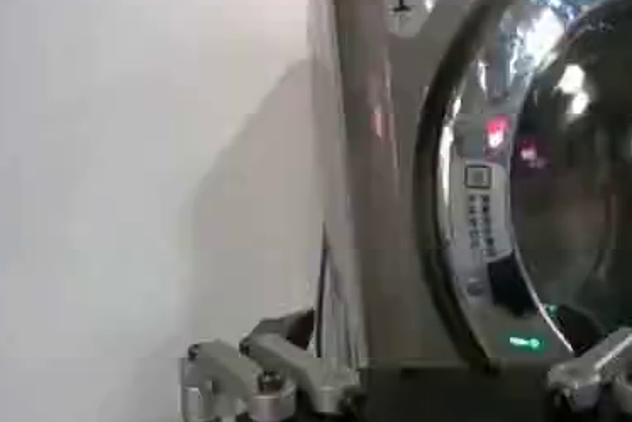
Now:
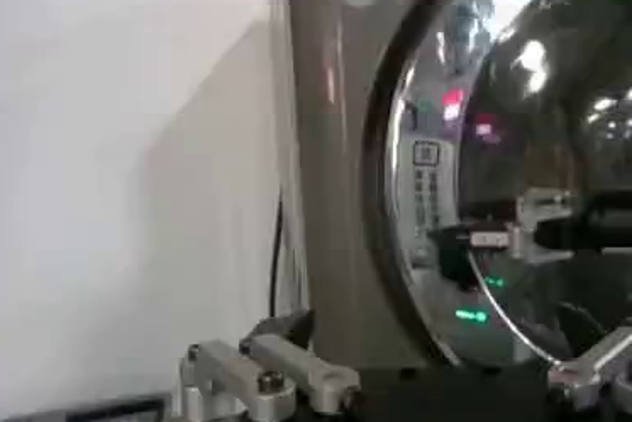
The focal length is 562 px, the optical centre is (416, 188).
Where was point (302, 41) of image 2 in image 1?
[350, 74]
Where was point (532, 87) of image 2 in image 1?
[575, 110]
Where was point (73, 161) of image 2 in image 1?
[127, 203]
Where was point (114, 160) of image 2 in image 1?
[165, 200]
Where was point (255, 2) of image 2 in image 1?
[295, 43]
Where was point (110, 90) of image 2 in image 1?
[161, 133]
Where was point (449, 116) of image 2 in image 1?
[495, 142]
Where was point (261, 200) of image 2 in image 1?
[306, 235]
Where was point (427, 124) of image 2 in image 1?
[475, 149]
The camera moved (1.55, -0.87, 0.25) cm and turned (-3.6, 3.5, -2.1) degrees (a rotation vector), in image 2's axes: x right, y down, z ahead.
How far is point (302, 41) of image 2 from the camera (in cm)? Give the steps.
In image 1: (350, 74)
Lens distortion: small
Corrected for the turn = (350, 74) rotated by (3.6, -3.5, 2.1) degrees = (319, 32)
Parallax in x = 319 - 302 = 17 px
Pixels from centre = 319 - 416 = -97 px
Depth = (focal length * move right - pixels from centre * move ahead) / parallax = (562 * 1.55 - (-97) * 0.25) / 17 = (871.1 - (-24.25)) / 17 = 895.35 / 17 = 52.7 cm
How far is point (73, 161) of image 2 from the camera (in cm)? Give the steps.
In image 1: (127, 203)
Lens distortion: small
Corrected for the turn = (127, 203) rotated by (3.6, -3.5, 2.1) degrees = (82, 156)
Parallax in x = 82 - 73 = 9 px, too small to triangulate
Depth by eye: about 100.0 cm
